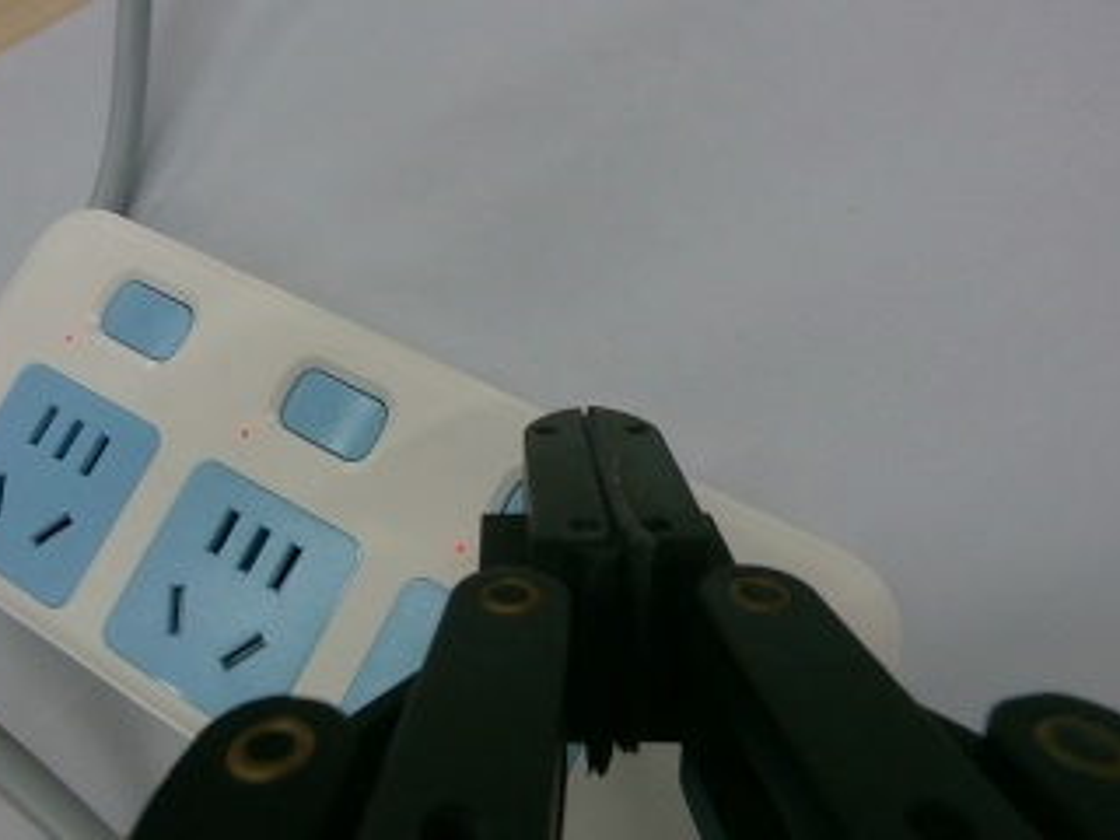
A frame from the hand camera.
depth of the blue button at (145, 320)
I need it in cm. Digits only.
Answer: 13.6
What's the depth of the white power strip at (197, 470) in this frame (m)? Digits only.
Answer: 0.126
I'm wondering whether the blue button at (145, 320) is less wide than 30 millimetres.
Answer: yes
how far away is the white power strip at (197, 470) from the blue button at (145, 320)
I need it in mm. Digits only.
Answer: 31
